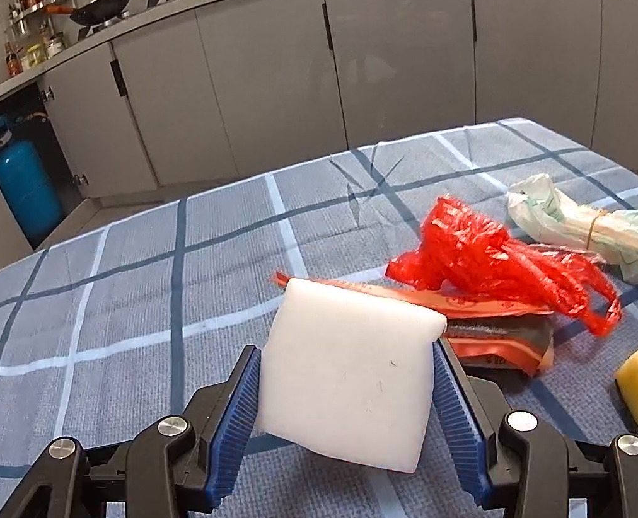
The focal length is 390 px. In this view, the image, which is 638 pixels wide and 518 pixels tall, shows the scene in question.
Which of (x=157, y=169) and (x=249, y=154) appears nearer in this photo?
(x=249, y=154)

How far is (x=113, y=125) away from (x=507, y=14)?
58.05 inches

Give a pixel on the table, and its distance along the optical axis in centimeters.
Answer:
(95,344), 28.2 centimeters

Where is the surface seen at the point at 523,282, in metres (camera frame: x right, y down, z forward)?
(0.108, 0.013, 0.186)

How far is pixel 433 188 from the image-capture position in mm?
363

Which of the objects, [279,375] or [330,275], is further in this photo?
[330,275]

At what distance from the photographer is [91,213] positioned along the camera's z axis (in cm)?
166.6

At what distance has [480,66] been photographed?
0.990 metres

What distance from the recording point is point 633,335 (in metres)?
0.193

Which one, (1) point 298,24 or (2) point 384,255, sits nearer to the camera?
(2) point 384,255

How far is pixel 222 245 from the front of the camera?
351 millimetres

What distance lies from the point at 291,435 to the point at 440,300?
4.90 inches

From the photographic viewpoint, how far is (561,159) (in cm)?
37.3

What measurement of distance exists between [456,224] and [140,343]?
0.241 meters

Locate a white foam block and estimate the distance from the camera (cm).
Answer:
(350, 375), 11.4 cm

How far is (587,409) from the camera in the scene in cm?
16.9

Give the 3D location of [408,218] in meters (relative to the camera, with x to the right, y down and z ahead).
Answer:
(0.077, -0.035, 0.329)

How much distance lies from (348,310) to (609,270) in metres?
0.243

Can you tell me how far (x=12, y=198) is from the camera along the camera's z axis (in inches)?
50.58
